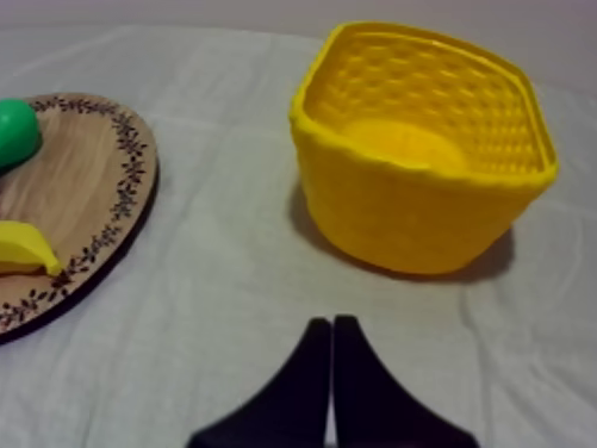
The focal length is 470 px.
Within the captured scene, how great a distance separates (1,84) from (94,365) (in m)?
0.436

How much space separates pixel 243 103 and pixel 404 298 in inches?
10.80

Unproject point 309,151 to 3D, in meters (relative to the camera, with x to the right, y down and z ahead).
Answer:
(0.006, -0.044, 0.283)

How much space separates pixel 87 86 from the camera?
0.489 meters

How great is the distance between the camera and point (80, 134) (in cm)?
41.7

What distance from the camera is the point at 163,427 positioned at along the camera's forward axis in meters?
0.242

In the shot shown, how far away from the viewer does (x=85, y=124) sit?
0.424 metres

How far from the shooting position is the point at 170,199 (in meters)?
0.371

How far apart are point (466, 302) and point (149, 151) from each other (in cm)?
28.7

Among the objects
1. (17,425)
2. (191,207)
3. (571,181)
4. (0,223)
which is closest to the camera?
(17,425)

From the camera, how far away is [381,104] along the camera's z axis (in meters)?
0.451

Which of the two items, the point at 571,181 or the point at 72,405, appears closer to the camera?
the point at 72,405

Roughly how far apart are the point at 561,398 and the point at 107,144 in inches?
16.87

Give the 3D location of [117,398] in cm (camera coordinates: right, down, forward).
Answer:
(-11.2, 10.4, 25.1)

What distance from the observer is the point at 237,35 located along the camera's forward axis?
59.9 centimetres

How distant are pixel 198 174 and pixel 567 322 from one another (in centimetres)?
32.8

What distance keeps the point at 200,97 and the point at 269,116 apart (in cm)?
8.3

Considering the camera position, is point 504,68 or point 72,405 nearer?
point 72,405

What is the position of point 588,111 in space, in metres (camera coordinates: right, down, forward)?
(0.412, -0.165, 0.557)

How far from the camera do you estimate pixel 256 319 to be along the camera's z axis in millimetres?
300

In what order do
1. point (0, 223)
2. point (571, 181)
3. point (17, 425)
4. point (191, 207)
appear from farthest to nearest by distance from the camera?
point (571, 181) → point (191, 207) → point (0, 223) → point (17, 425)

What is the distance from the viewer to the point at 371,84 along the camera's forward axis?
0.435 meters

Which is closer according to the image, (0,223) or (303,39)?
(0,223)
